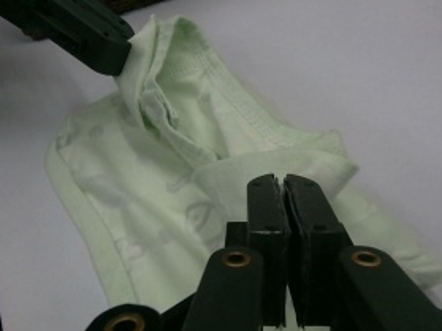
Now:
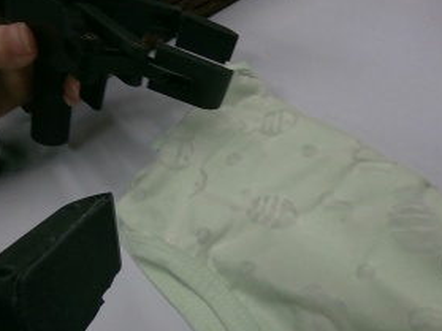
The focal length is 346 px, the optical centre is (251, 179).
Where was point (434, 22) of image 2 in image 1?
[428, 26]
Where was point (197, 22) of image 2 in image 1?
moved
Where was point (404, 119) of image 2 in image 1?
[383, 100]
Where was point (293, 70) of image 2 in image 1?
[293, 42]
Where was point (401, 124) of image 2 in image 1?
[379, 104]
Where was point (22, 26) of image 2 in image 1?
out of view
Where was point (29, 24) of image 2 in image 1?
out of view
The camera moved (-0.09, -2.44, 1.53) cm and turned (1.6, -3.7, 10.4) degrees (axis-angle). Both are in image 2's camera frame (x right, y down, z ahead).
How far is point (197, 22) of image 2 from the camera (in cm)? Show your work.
Match in image 1: it moved, so can't triangulate
Estimated depth ≈ 23.2 cm
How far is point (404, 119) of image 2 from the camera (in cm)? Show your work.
Match in image 1: (383, 100)
Lens distortion: small
Corrected for the turn = (383, 100) rotated by (-1.6, 3.7, -10.4) degrees = (392, 83)
Shift in y = 83 − 119 = -36 px
Pixels from centre = 83 − 179 = -96 px
Depth = (focal length × move down − pixels from centre × move ahead) ÷ shift = (346 × (-2.44) − (-96) × 1.53) ÷ (-36) = (-844.24 − (-146.88)) ÷ (-36) = -697.36 ÷ (-36) = 19.4 cm
